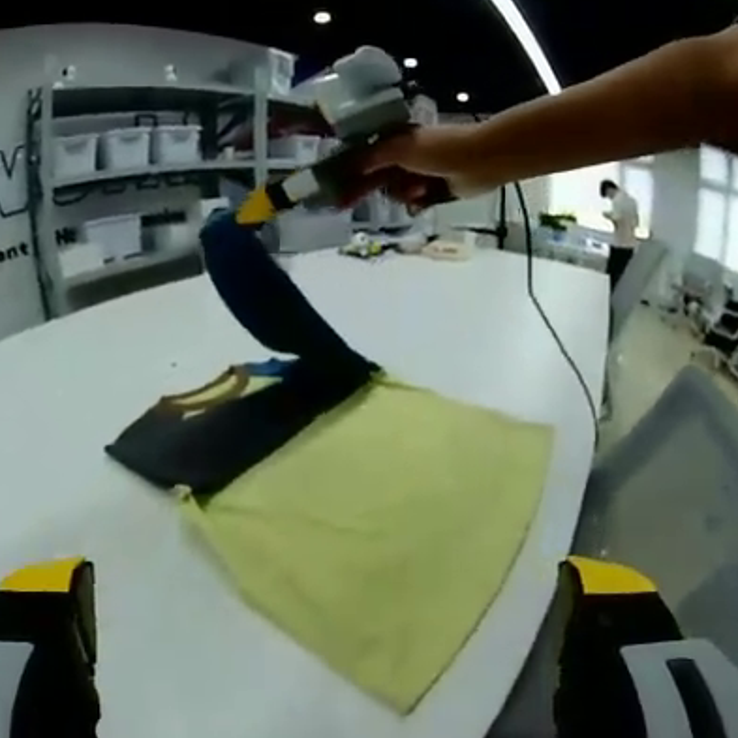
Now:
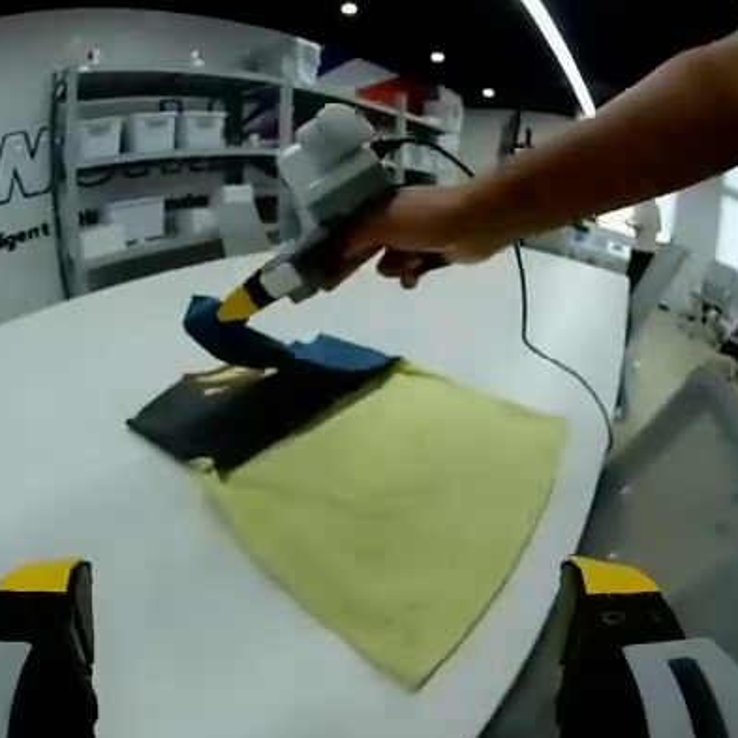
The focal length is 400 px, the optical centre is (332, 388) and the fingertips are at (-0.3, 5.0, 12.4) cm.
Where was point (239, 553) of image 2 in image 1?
[222, 583]
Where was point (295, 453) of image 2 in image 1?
[277, 475]
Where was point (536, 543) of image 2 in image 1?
[525, 555]
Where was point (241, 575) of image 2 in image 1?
[225, 606]
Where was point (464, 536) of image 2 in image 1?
[452, 552]
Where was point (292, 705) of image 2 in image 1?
[282, 733]
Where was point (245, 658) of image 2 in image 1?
[233, 688]
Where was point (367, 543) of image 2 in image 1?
[353, 564]
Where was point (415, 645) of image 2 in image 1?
[404, 667]
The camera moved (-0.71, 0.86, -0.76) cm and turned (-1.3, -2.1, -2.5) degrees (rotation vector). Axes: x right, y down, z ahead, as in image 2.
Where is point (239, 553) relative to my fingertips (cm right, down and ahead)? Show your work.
Match in image 1: (222, 583)
Lens distortion: too large to triangulate
Estimated depth ≈ 27.6 cm
Right of the camera ≈ -7.0 cm
Down from the camera ≈ 12.4 cm
From the fingertips = (right, down, depth) - fingertips = (-7.0, 12.4, 27.6) - (-0.3, 5.0, 12.4) = (-6.7, 7.4, 15.2) cm
Between the fingers? no
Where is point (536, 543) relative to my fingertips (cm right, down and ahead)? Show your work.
Match in image 1: (525, 555)
Lens distortion: too large to triangulate
Estimated depth ≈ 27.9 cm
Right of the camera ≈ 16.7 cm
Down from the camera ≈ 12.8 cm
From the fingertips = (right, down, depth) - fingertips = (16.7, 12.8, 27.9) - (-0.3, 5.0, 12.4) = (17.0, 7.8, 15.5) cm
Between the fingers? no
